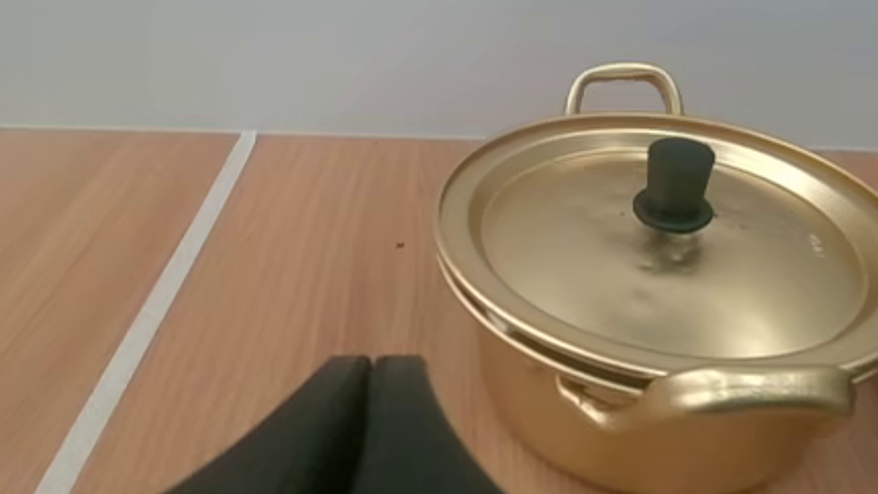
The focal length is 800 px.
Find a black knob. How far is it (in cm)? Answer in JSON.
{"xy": [668, 207], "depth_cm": 27.5}
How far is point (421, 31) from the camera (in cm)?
46.3
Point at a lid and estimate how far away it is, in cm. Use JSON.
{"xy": [650, 243], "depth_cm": 26.9}
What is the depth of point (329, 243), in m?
0.40
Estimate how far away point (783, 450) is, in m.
0.25
